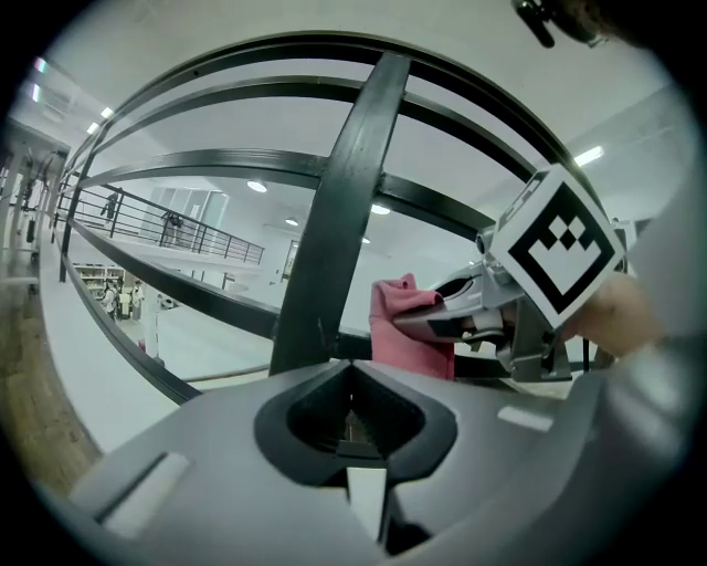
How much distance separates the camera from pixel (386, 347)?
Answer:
6.6 inches
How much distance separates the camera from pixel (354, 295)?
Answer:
61.8 inches
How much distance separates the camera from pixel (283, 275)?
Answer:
273.9 inches
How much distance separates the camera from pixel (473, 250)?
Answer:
101.8 inches
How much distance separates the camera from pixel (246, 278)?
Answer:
265.4 inches
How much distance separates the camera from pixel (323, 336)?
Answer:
6.5 inches
